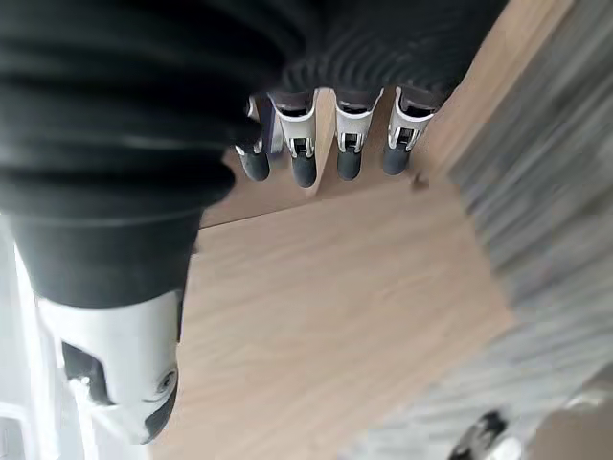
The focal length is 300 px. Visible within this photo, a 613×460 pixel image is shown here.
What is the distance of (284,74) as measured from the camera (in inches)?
2.47

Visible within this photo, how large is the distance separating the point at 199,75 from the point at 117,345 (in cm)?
5.5

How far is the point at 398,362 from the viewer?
565mm

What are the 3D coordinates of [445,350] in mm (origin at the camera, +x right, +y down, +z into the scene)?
(302, 207, 594)

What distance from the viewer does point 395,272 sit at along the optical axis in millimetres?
611

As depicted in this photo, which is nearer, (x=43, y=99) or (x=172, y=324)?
(x=43, y=99)

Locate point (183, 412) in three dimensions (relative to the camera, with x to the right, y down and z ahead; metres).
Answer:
(-0.161, 0.251, 0.453)

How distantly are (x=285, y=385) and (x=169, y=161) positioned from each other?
0.52 m

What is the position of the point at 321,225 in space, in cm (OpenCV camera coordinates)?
(5.9, -3.7, 59.3)

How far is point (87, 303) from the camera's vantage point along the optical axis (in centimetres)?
5.6

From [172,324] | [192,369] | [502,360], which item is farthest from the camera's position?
[502,360]

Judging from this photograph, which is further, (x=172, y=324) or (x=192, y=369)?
(x=192, y=369)

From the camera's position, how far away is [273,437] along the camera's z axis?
1.608 feet

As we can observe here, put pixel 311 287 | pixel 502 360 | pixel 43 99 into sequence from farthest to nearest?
pixel 502 360
pixel 311 287
pixel 43 99

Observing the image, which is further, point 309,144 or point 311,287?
point 311,287

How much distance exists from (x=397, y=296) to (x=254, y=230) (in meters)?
0.31

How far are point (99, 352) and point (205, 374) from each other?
45.6cm

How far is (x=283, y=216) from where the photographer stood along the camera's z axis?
0.58 metres

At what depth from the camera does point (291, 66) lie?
2.43 inches

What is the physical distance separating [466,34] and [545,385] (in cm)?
113.9

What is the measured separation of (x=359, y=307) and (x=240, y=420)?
0.28 m

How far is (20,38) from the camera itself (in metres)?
0.04

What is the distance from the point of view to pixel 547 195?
2.222 feet
